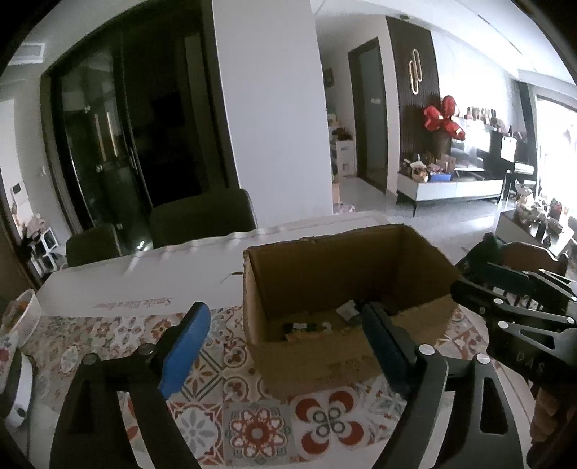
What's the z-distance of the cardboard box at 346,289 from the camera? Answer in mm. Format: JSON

{"estimate_mm": 338}

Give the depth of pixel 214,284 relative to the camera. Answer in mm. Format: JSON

{"estimate_mm": 463}

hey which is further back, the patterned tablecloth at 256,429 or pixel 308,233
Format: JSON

{"estimate": "pixel 308,233"}

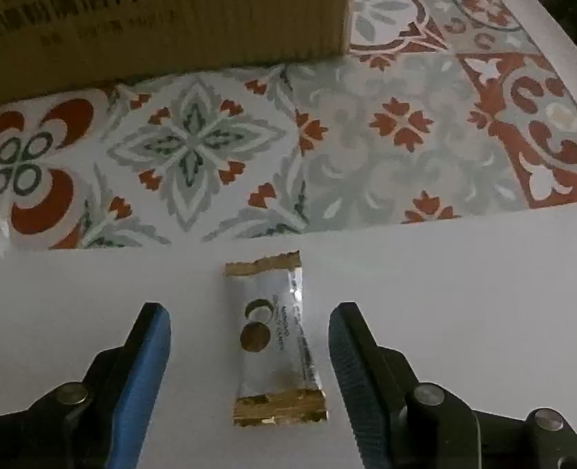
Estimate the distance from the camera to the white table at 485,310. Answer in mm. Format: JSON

{"estimate_mm": 136}

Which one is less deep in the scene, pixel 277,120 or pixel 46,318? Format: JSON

{"estimate": "pixel 46,318"}

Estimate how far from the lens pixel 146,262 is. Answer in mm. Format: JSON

{"estimate_mm": 150}

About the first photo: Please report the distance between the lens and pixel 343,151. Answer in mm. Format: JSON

{"estimate_mm": 3239}

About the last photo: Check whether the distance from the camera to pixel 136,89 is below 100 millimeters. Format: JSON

{"estimate": false}

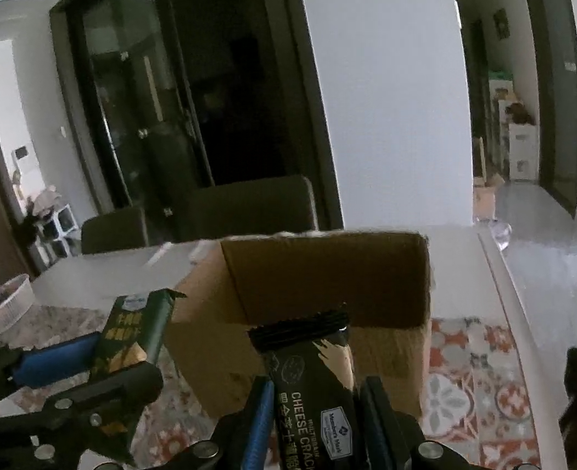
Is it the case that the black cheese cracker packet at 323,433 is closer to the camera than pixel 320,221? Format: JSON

{"estimate": true}

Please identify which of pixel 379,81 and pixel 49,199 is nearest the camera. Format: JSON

{"estimate": "pixel 379,81"}

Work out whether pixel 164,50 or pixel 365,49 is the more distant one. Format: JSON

{"estimate": "pixel 164,50"}

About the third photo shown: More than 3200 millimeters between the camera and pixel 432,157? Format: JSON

{"estimate": false}

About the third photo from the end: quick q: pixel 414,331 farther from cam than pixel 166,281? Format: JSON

{"estimate": false}

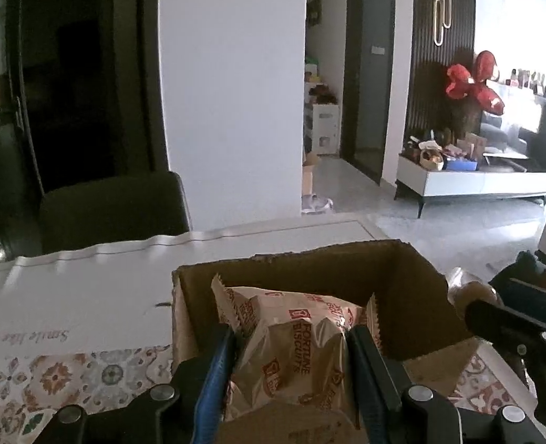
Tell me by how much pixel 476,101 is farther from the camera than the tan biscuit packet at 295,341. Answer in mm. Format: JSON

{"estimate_mm": 1978}

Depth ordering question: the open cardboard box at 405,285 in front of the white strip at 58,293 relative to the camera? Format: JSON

{"estimate": true}

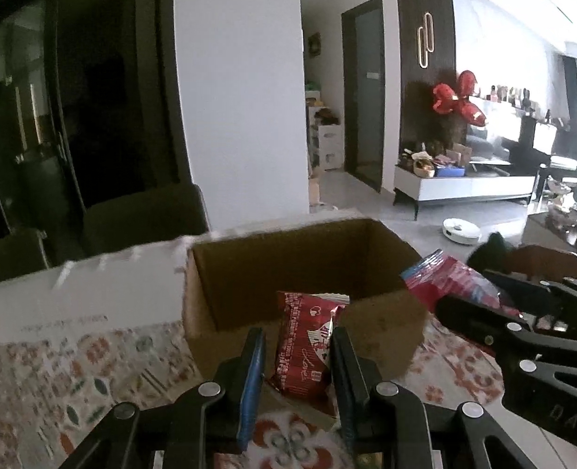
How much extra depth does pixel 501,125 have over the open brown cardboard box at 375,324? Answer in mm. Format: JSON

{"estimate_mm": 2188}

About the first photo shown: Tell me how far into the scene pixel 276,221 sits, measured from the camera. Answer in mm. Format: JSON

{"estimate_mm": 1495}

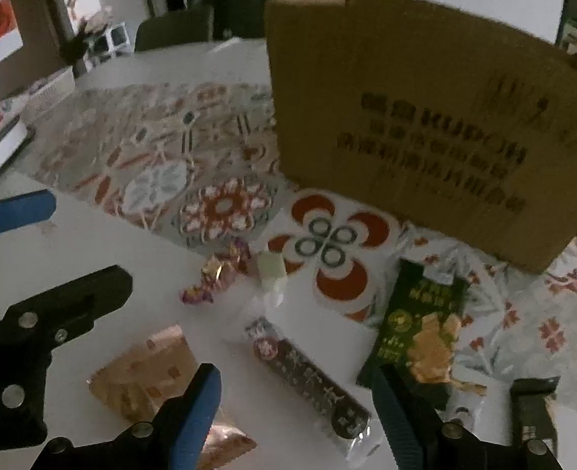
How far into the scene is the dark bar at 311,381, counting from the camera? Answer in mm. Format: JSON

{"estimate_mm": 140}

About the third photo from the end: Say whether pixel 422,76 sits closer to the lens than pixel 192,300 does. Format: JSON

{"estimate": false}

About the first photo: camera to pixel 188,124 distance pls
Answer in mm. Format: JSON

{"estimate_mm": 1214}

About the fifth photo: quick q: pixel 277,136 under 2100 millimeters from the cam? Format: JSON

{"estimate": true}

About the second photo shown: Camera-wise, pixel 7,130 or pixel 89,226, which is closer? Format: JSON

{"estimate": "pixel 89,226"}

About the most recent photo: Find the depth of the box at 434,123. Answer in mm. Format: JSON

{"estimate_mm": 159}

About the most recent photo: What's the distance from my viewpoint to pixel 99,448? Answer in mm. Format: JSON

{"estimate_mm": 57}

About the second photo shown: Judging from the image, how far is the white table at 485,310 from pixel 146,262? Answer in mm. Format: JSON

{"estimate_mm": 123}

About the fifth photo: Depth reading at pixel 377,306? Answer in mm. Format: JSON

{"estimate_mm": 223}

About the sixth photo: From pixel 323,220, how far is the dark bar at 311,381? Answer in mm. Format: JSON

{"estimate_mm": 125}

